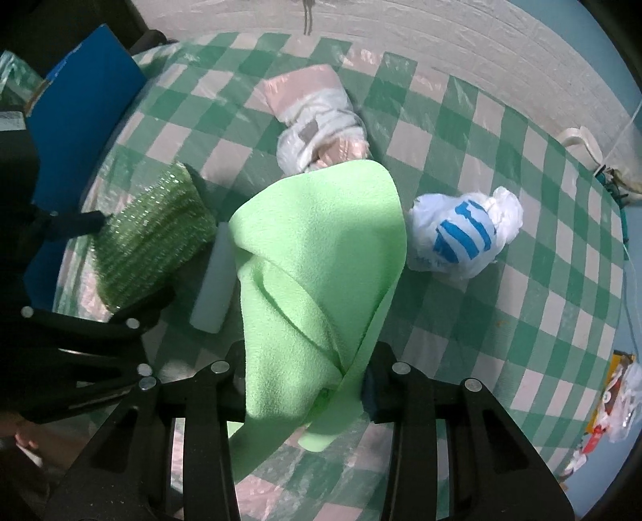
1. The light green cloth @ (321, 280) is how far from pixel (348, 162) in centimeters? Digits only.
4.9
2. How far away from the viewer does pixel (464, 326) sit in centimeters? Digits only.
14.2
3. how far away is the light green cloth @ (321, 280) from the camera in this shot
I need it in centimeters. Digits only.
7.8
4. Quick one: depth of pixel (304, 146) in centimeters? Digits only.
12.3
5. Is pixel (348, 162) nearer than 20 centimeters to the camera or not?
yes
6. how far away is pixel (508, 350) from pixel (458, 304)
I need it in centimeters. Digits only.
6.6
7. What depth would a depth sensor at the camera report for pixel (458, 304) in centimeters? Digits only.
14.5
